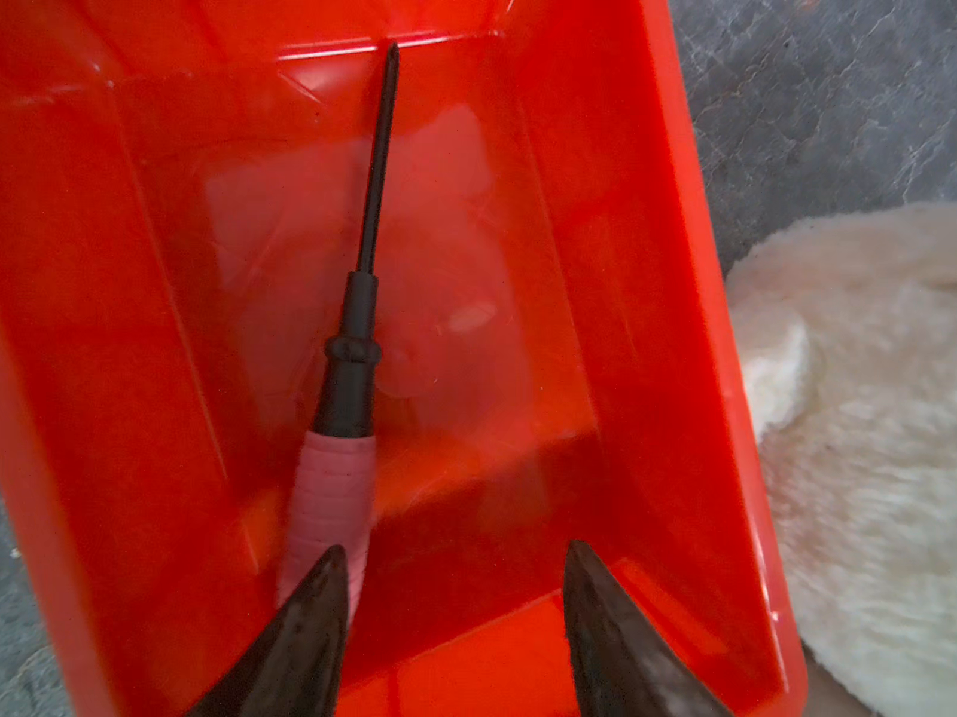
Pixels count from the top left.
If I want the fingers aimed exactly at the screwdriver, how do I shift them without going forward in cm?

left by 2.9; up by 1.2

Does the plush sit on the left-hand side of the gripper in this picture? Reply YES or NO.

NO

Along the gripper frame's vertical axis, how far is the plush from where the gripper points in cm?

up by 5.0

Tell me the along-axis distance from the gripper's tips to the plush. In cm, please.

1.0

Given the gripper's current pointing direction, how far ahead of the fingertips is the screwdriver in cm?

1.1

